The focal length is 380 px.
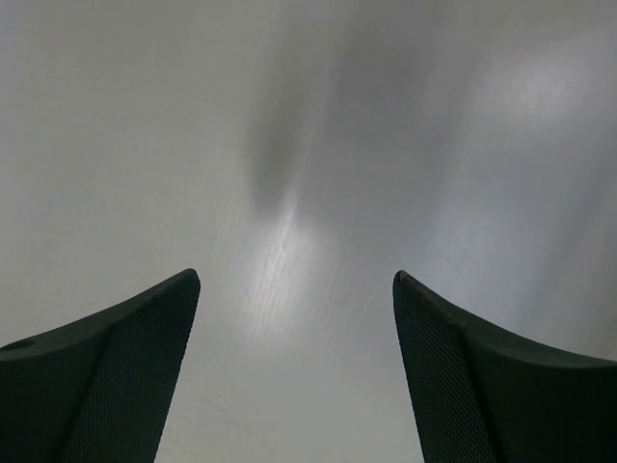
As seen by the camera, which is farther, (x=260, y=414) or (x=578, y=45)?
(x=260, y=414)

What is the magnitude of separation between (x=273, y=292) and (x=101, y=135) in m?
0.166

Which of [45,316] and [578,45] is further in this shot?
[45,316]

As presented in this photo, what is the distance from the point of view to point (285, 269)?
0.283m

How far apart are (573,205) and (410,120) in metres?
0.131

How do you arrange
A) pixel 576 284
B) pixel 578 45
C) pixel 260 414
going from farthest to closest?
1. pixel 260 414
2. pixel 576 284
3. pixel 578 45

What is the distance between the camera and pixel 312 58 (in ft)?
0.802

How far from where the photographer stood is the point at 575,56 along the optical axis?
23.9 centimetres

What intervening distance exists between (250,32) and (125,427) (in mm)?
233

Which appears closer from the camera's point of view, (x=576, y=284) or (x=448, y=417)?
(x=448, y=417)

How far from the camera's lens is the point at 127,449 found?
3.60 inches

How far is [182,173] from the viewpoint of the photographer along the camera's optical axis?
26.7cm

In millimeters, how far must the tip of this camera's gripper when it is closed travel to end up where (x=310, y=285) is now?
138

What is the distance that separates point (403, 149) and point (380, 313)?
123 mm

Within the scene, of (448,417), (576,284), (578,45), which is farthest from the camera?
(576,284)

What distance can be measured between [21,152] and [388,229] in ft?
0.887

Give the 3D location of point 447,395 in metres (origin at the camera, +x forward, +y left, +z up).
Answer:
(0.083, -0.031, -0.035)

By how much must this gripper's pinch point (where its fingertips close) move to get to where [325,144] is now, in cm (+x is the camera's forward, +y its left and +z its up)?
(10.9, -1.8, 7.8)

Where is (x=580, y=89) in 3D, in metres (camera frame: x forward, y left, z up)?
(0.244, -0.177, 0.095)

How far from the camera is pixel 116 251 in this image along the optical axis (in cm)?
28.5

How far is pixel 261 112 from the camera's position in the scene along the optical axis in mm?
254

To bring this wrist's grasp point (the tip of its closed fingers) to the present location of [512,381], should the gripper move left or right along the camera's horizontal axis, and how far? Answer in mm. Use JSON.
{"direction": "right", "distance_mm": 37}

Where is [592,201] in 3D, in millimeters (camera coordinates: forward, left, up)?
(262, -199, 24)

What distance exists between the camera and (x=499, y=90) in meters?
0.246

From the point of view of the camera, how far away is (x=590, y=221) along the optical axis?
26.6 cm

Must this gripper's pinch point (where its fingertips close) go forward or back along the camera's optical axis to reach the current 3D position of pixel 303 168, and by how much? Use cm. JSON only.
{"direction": "forward", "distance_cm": 11.3}

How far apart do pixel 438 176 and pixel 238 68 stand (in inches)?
6.01
